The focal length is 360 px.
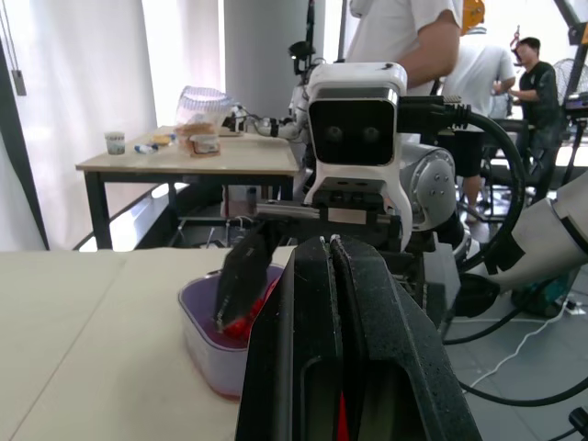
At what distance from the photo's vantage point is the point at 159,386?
0.372 meters

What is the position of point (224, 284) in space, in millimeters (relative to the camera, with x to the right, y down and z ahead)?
(-34, 30, 174)

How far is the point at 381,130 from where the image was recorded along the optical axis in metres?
0.169

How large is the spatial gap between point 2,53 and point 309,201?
1173mm

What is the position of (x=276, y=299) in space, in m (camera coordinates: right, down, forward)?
(-0.004, 0.015, 0.069)

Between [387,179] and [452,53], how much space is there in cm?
84.6

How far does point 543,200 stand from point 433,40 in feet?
2.285

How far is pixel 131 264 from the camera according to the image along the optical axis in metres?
0.621

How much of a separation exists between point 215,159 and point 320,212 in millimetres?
1158

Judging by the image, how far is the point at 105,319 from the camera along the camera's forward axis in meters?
0.477

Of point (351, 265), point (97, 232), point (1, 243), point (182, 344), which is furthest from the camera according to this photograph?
point (97, 232)

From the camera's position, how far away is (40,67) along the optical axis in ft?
3.593

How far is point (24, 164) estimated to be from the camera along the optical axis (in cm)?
101.7

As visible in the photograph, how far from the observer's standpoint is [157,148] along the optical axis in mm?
1404

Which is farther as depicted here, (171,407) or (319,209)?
(171,407)

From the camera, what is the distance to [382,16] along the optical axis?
91.0 cm

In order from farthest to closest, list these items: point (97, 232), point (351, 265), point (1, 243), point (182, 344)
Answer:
point (97, 232) > point (1, 243) > point (182, 344) > point (351, 265)

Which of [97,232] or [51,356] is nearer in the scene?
[51,356]

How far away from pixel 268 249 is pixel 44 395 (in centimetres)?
33.3

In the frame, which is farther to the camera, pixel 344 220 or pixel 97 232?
pixel 97 232

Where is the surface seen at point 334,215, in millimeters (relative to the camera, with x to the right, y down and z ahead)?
(20, -3, 188)

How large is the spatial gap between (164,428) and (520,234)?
0.370 m

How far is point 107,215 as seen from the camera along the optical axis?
1.216 metres
